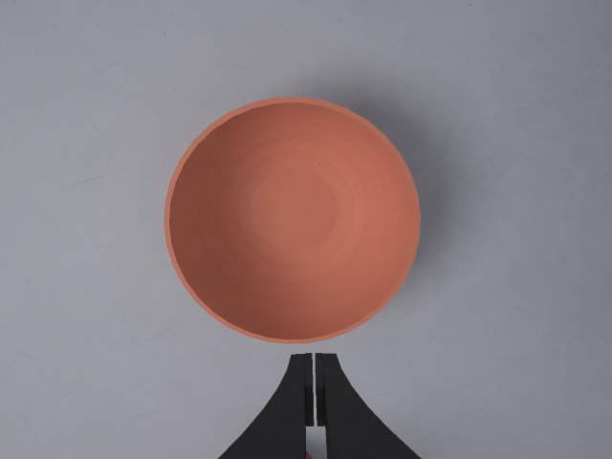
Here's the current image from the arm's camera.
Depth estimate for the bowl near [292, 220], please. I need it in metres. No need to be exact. It's about 0.29 m away.
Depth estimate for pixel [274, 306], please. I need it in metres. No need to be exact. It's about 0.28 m away.
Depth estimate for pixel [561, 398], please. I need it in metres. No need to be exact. It's about 0.34 m away.
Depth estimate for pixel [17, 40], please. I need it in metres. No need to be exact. It's about 0.26 m away.
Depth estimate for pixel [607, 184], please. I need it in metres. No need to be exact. It's about 0.29 m away.
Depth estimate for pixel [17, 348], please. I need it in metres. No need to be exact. It's about 0.32 m away.
